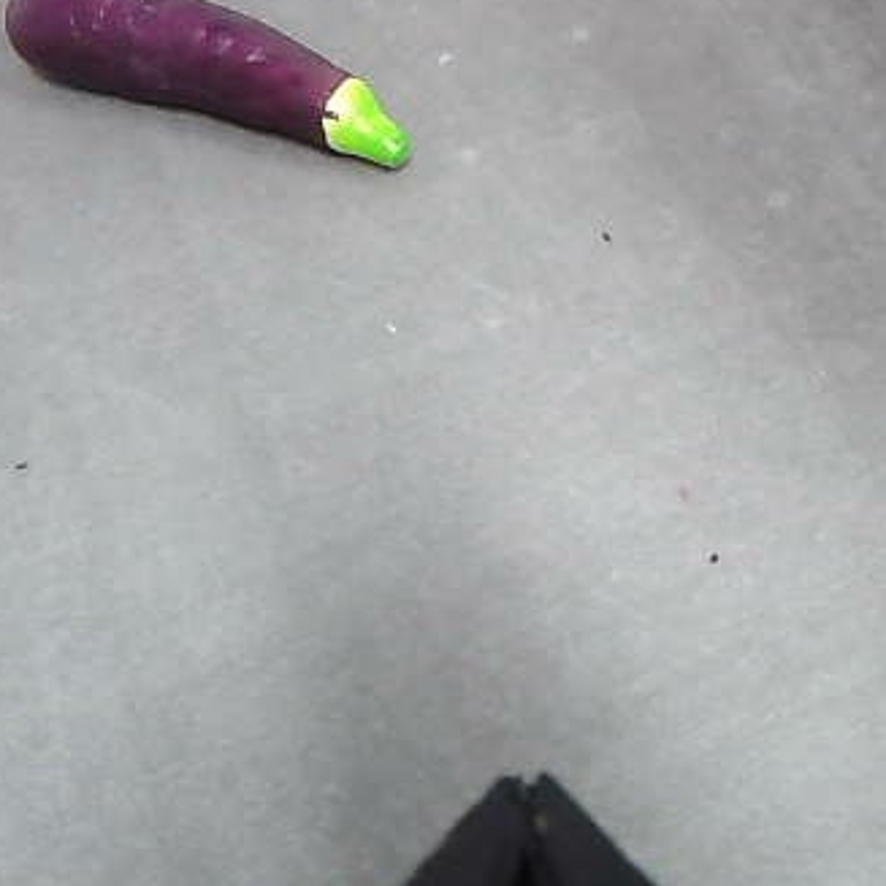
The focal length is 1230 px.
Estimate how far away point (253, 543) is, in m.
0.39
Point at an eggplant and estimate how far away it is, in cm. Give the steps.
Pixel: (204, 60)
Endpoints: (6, 6), (386, 104)
Size in pixels = √((386 − 6)² + (104 − 6)²) = 392 px
Physical size ≈ 15.4 cm
Depth = focal length × physical size ÷ size in pixels = 1230 × 15.4 ÷ 392 = 48.3 cm
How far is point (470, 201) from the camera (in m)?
0.45
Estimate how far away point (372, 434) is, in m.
0.41
